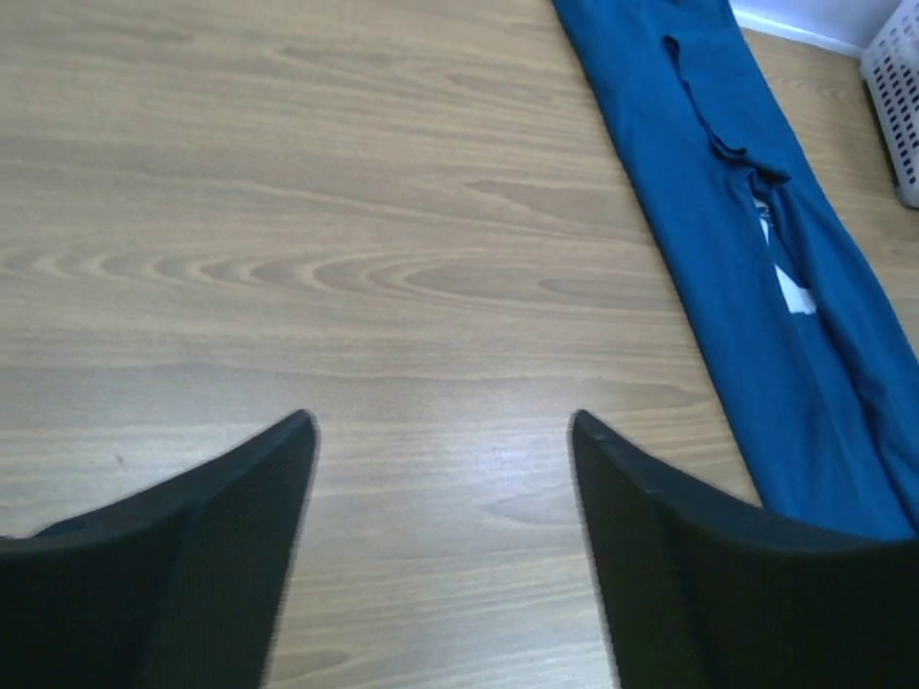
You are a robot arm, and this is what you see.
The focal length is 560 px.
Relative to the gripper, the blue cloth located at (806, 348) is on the right.
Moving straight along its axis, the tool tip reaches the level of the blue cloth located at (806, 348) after 0.203 m.
